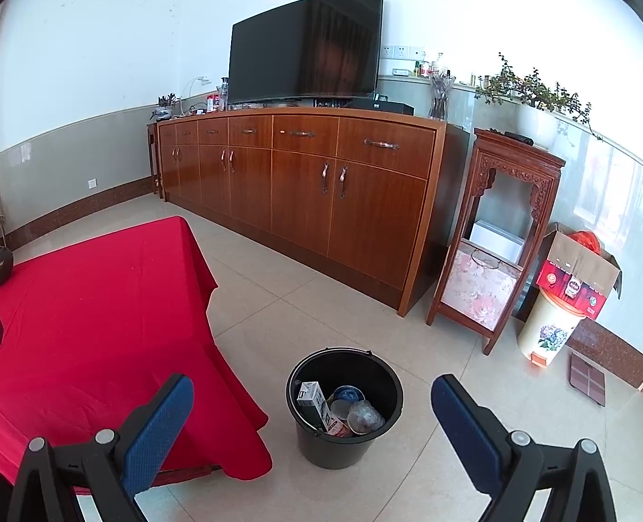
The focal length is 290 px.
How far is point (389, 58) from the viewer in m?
1.156

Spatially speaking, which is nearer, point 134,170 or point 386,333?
point 386,333

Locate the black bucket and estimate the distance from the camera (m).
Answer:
(344, 410), 0.613 m

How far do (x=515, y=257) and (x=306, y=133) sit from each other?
0.991 meters

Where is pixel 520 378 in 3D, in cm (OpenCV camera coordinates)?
(77.9, 42.7, 83.4)

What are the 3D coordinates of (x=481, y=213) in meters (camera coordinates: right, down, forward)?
(0.741, -0.238, 1.163)

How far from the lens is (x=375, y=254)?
113.1cm

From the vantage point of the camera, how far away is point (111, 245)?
57.2cm

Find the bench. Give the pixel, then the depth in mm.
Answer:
[86, 321], 341 mm

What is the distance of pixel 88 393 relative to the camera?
27.4 centimetres

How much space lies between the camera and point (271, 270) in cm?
136.8

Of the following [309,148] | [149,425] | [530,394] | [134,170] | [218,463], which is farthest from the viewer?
[134,170]

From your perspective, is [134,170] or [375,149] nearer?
[375,149]

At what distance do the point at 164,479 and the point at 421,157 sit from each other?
115.9 centimetres

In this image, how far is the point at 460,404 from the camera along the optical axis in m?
0.078

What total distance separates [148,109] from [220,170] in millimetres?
1624

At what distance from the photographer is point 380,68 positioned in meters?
1.200

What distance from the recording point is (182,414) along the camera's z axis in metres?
0.086

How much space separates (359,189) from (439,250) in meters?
0.477
